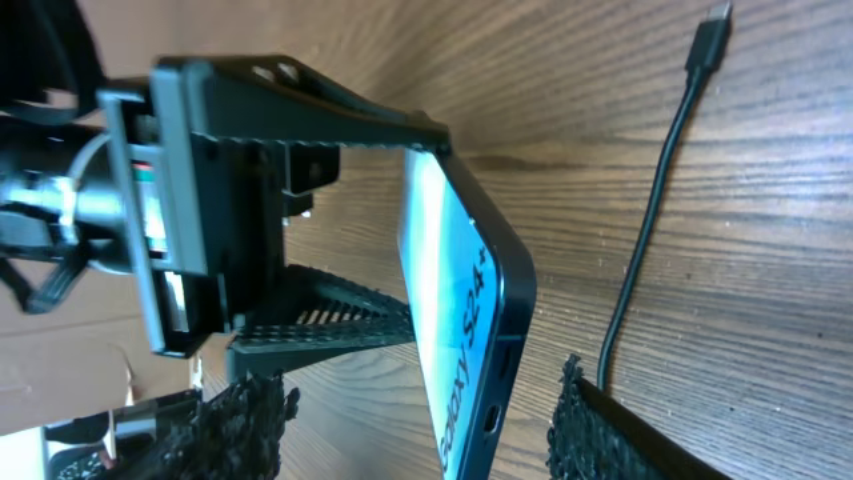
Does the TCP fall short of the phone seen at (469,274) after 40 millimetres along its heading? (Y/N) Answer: N.
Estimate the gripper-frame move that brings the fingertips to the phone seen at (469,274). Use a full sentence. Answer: It's 11 millimetres to the right, 22 millimetres up and 17 millimetres forward in the gripper's frame.
